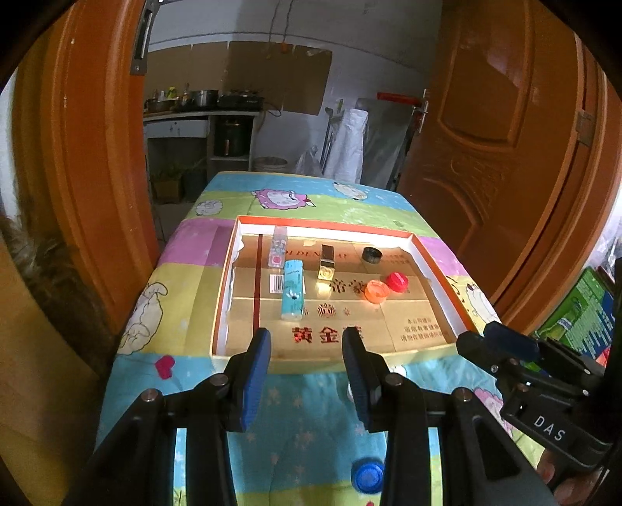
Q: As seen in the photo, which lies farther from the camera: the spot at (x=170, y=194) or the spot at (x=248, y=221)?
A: the spot at (x=170, y=194)
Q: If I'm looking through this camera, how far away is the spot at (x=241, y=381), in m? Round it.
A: ~0.08 m
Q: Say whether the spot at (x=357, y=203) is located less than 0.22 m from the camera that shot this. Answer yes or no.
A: no
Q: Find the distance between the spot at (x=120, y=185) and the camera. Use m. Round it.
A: ~0.18 m
